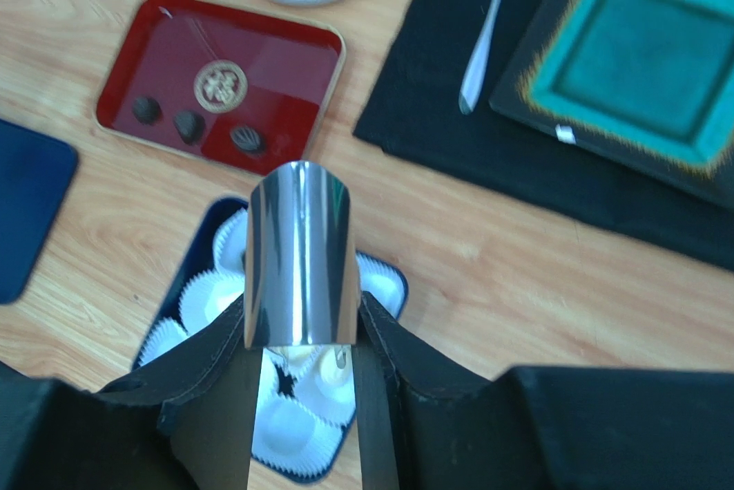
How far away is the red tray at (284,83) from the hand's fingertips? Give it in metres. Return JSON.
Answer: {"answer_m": 0.354}
